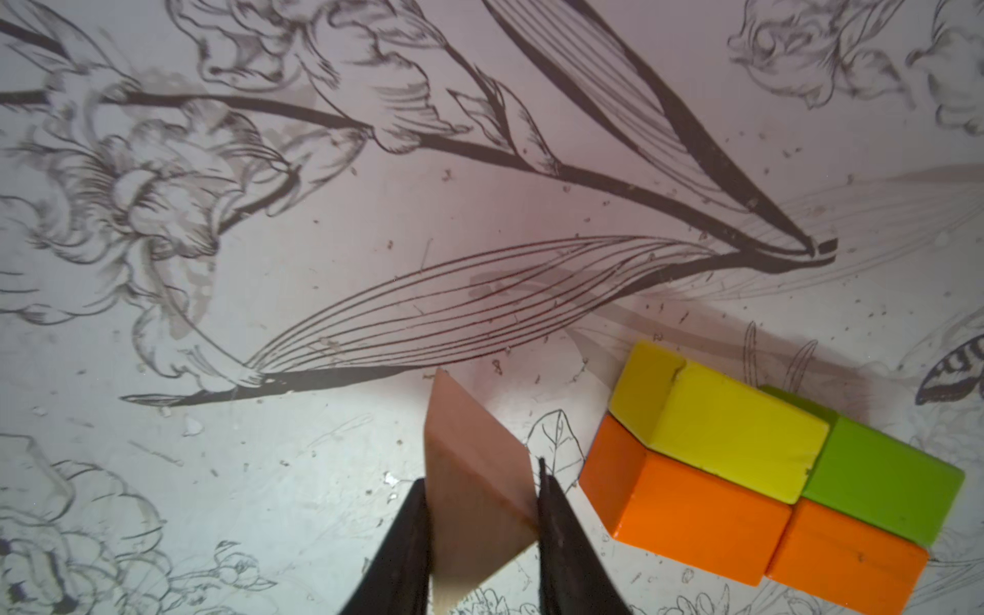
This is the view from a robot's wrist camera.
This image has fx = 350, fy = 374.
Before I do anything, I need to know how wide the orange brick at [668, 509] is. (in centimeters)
3.0
